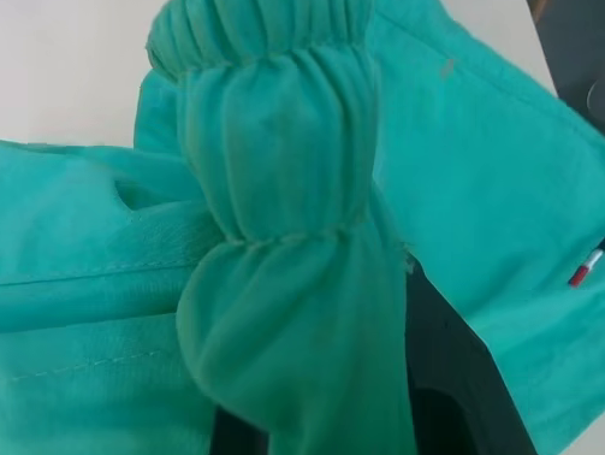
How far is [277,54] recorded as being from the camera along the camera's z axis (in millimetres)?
60

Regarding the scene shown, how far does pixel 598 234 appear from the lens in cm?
17.4

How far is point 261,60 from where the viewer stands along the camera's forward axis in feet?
0.197

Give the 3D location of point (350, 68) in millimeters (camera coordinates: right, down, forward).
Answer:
(6, -20, 60)

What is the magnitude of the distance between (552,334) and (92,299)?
0.148 meters

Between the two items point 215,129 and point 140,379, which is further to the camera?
point 140,379

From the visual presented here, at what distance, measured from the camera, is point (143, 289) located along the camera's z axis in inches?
3.57

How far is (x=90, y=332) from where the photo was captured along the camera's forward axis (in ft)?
0.298

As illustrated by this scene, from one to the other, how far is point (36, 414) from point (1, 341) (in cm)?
1.7

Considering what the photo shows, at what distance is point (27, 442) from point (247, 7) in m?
0.089

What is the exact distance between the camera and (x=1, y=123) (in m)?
0.257

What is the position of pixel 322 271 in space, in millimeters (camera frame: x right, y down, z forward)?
(2, 5, 59)

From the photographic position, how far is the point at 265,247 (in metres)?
0.060

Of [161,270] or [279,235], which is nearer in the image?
[279,235]

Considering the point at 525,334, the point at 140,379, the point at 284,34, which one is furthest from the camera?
the point at 525,334

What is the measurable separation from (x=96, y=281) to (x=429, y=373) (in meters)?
0.065

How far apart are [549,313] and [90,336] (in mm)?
147

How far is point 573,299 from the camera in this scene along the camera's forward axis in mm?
167

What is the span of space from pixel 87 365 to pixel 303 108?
65mm

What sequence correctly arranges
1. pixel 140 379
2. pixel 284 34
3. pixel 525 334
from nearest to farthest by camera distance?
1. pixel 284 34
2. pixel 140 379
3. pixel 525 334

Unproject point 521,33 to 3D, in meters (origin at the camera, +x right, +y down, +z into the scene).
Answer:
(0.110, -0.098, 0.234)

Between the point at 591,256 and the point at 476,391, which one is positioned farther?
the point at 591,256

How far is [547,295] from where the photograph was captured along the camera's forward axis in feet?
0.552
